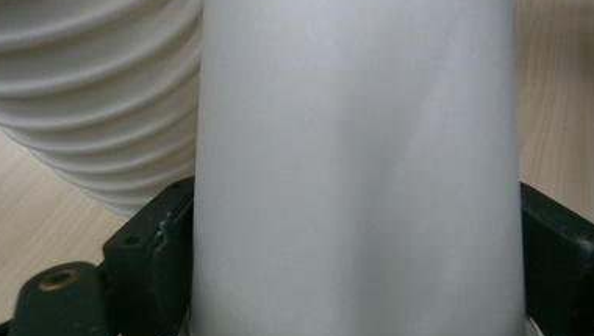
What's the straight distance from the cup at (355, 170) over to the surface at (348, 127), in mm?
7 millimetres
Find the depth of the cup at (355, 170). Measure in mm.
56 millimetres
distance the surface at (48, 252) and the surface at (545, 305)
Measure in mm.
228 millimetres
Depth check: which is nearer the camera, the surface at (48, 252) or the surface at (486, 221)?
The surface at (486, 221)
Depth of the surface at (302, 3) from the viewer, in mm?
54 millimetres
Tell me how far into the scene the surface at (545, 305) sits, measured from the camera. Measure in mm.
66 millimetres
